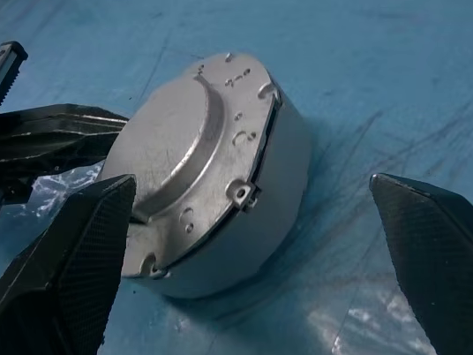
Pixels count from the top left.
Hey, how wide's the metal motor housing? [mm] Tell me briefly. -> Around 80 millimeters across.
How far is the metal motor housing from where the picture was taken? [mm] Answer in a sentence. -> The depth is 113 millimeters.
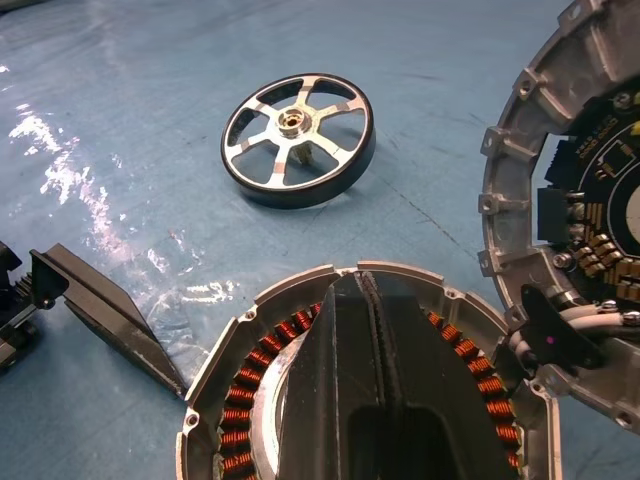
Hey, how wide's the spoked wheel? [mm] Tell me briefly. -> Around 79 millimeters across.
How far is the spoked wheel from where the picture was taken? [mm] Answer in a sentence. -> The depth is 199 millimeters.
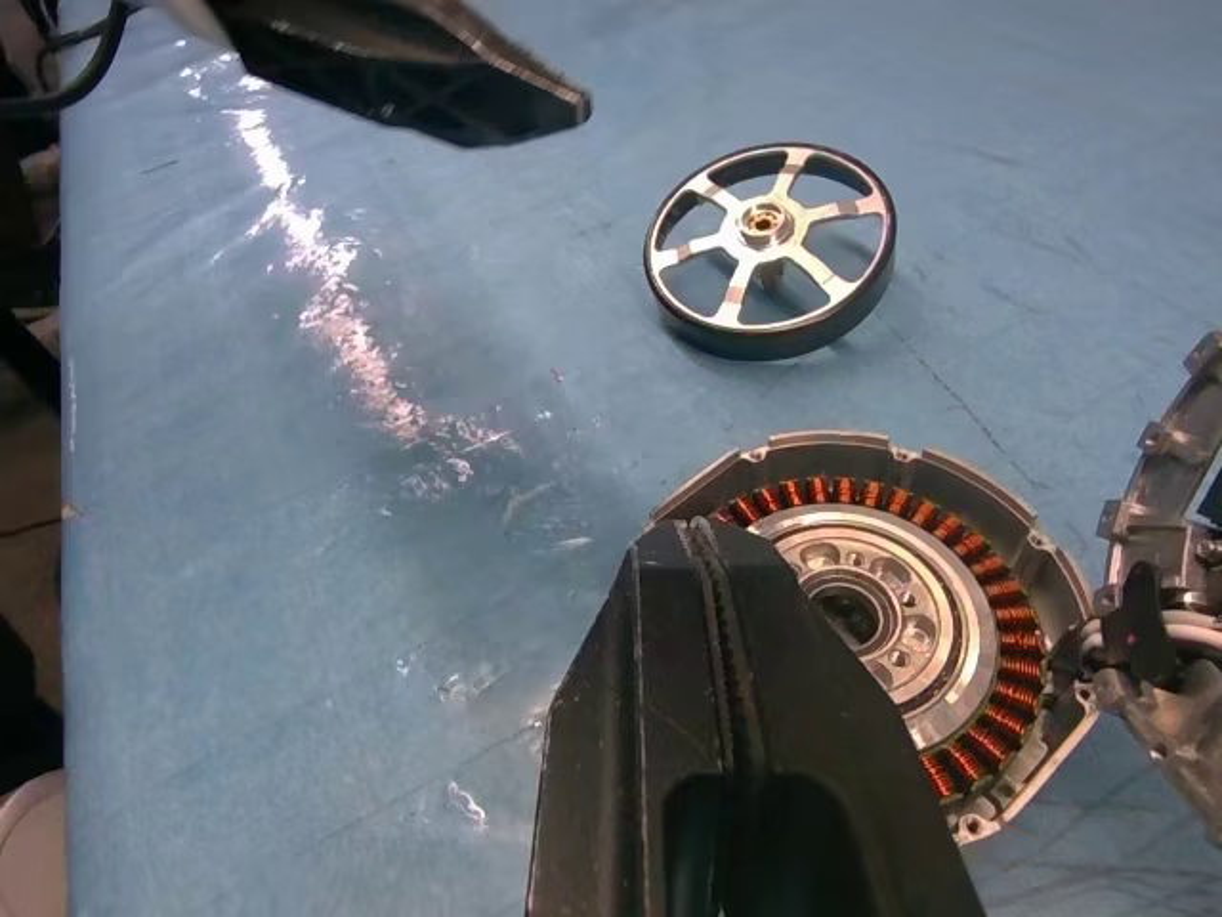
How far is the spoked wheel at <760, 234> from where the picture was taken? [mm] Answer in a sentence. -> The depth is 243 millimeters.
